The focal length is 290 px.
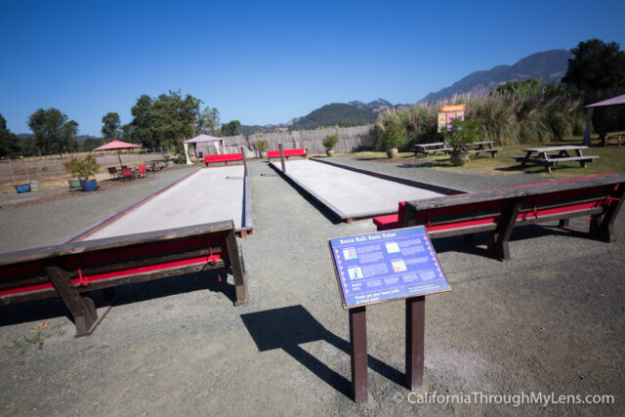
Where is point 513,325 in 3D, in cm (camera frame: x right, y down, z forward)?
(182, 106, 262)

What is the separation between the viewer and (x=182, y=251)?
299 cm

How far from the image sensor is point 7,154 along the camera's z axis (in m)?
53.8

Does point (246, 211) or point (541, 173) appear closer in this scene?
point (246, 211)

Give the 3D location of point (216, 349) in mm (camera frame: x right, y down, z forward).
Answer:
(-869, 1271, 2607)

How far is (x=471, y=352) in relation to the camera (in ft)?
7.70

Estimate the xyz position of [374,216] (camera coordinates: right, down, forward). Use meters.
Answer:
(1.23, 0.15, 5.72)

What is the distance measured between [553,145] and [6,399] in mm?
21096

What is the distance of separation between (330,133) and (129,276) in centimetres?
2806

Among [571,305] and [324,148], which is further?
[324,148]

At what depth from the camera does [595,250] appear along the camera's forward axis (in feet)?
12.7

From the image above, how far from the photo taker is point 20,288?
9.00 feet

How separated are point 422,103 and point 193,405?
980 inches

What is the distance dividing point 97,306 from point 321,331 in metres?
2.86

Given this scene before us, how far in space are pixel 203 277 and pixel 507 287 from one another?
378cm

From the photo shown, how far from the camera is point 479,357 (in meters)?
2.29

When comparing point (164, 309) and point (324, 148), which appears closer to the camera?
point (164, 309)

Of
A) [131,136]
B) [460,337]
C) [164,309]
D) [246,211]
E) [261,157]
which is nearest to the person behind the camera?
[460,337]

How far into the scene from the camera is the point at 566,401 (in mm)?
1882

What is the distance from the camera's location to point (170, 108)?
3856 cm

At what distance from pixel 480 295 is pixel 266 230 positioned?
3795 millimetres

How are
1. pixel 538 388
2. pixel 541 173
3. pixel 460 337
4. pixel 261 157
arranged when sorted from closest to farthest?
pixel 538 388, pixel 460 337, pixel 541 173, pixel 261 157

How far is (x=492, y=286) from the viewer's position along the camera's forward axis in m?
3.25
